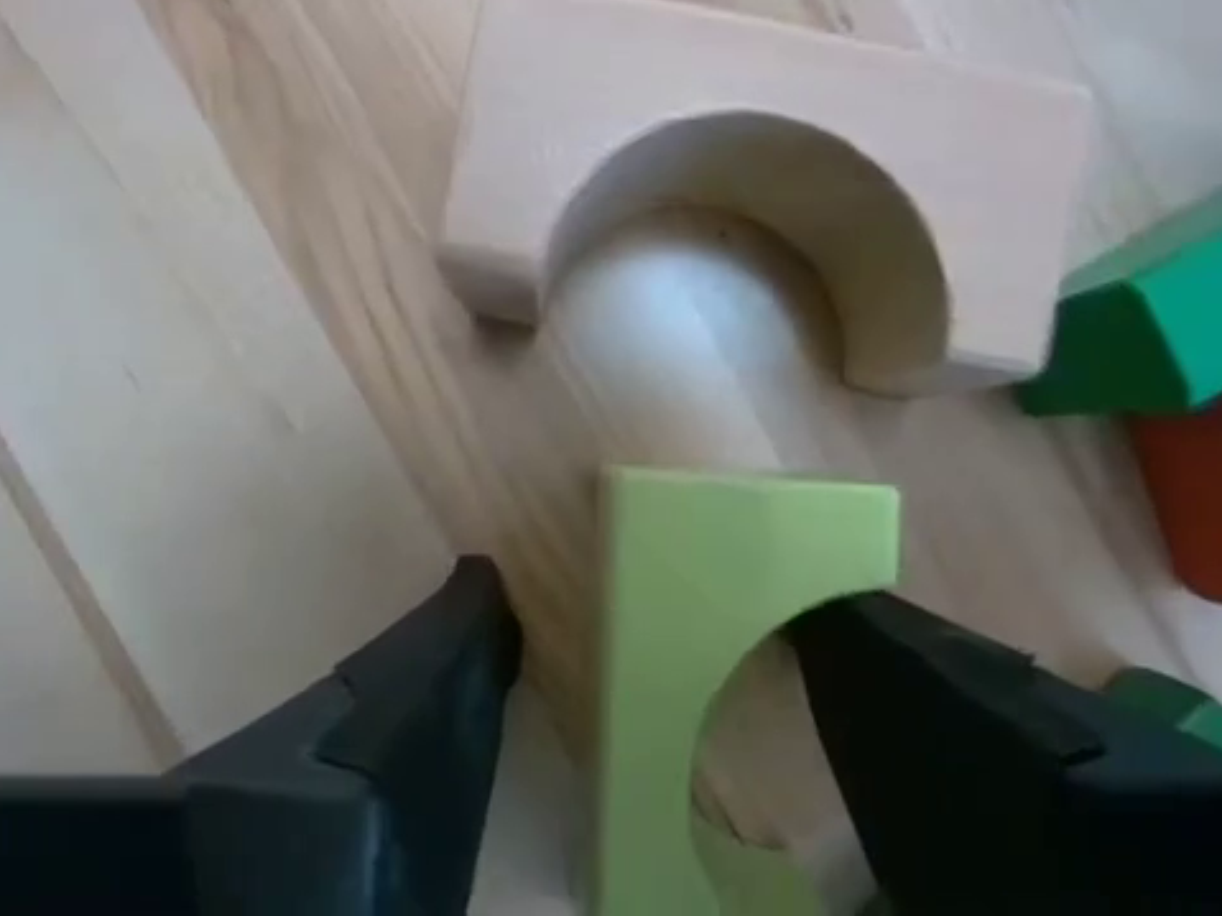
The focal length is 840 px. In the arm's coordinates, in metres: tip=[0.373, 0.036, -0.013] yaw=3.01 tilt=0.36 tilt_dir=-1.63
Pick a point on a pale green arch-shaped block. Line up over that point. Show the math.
Pale green arch-shaped block: at (736, 547)
Going straight down, the gripper lands at: (664, 602)
Gap right in the picture ≈ 0.004 m
Gap up in the picture ≈ 0.011 m
Picture right, in the arm's axes = (cos(yaw), sin(yaw)) = (cos(3.01), sin(3.01)) = (-0.991, 0.131)
Picture up, in the arm's axes = (-sin(yaw), cos(yaw)) = (-0.131, -0.991)
Move = gap right × picture right + gap up × picture up = 0.004 × (-0.991, 0.131) + 0.011 × (-0.131, -0.991) = (-0.005, -0.010) m
Target = tip + move = (0.373, 0.036) + (-0.005, -0.010) = (0.368, 0.026) m
Length of the move = √((-0.005)² + (-0.010)²) = 0.011 m
Already lined up (within 0.02 m)? 0.011 < 0.02, so yes
